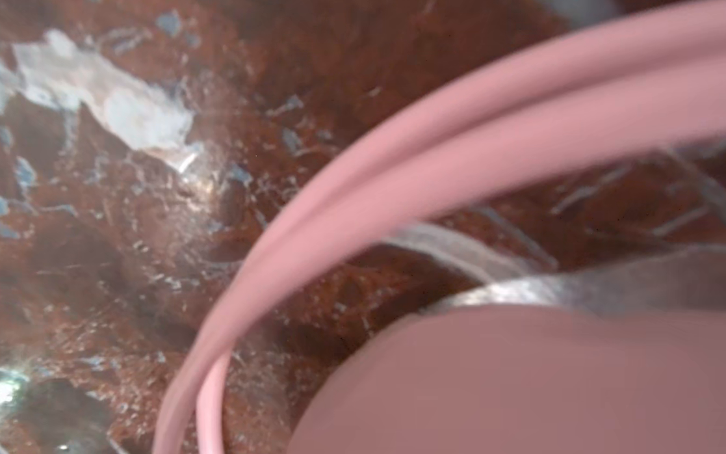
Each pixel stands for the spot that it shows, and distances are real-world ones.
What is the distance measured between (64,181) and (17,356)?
0.05m

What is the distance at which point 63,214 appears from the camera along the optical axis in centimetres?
7.6

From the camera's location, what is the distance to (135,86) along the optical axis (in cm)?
6.5

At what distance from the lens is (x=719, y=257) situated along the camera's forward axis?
83 millimetres

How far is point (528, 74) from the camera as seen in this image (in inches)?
2.63

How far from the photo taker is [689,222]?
8.0 centimetres

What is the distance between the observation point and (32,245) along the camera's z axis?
79 mm

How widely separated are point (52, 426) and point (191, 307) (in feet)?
0.21

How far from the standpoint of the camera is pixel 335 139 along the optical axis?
0.07 meters

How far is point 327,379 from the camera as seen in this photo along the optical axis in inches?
3.73

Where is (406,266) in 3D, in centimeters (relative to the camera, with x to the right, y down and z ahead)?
(0.7, 0.7, 8.3)

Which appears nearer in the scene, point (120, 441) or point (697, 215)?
point (697, 215)

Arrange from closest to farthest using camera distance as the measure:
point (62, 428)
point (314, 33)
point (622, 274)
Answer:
point (314, 33) < point (622, 274) < point (62, 428)

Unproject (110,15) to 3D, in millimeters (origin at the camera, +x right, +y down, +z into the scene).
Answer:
(-38, -30, 60)

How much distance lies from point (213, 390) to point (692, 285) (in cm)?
9.2

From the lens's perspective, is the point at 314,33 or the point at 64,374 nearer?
the point at 314,33

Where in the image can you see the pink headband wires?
[390,151]
